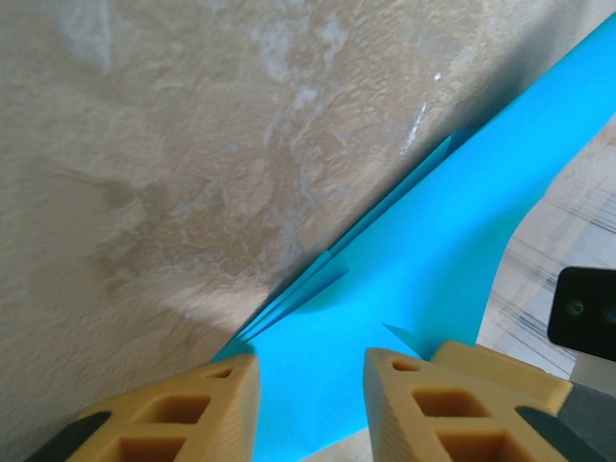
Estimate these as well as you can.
In this image, the depth of the paper plane at <423, 260> is roughly 0.116 m.
In this image, the depth of the surface at <566, 297> is roughly 0.189 m.
In this image, the depth of the surface at <224, 74> is roughly 0.050 m.
In this image, the depth of the table at <144, 144> is roughly 0.048 m.
